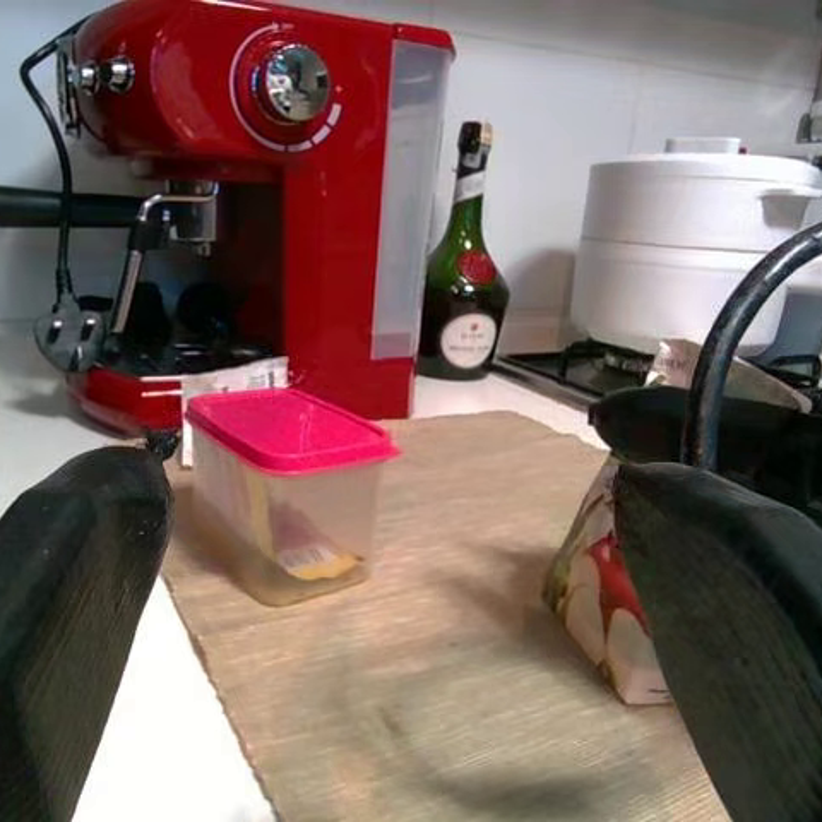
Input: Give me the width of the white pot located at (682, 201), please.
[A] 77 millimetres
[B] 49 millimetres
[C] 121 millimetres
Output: A
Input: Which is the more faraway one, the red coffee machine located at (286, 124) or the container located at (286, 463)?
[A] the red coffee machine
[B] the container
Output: A
